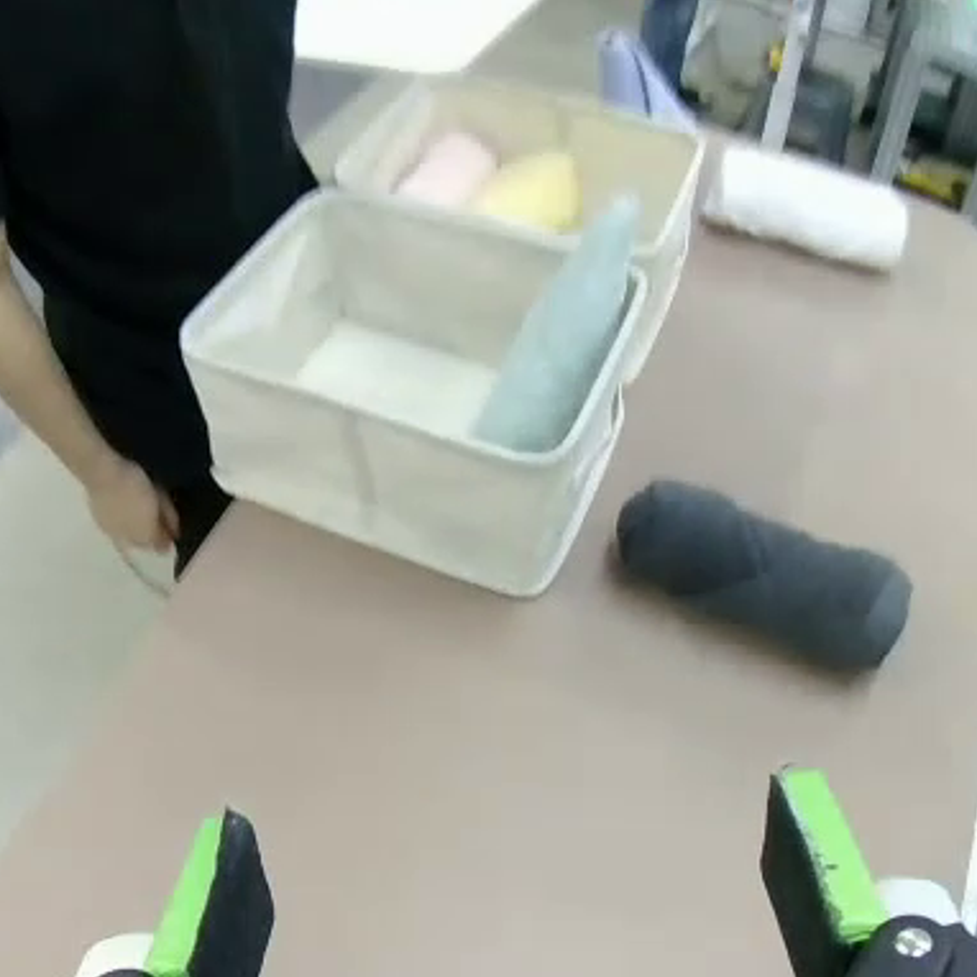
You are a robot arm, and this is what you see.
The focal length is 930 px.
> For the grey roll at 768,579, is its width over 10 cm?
No.
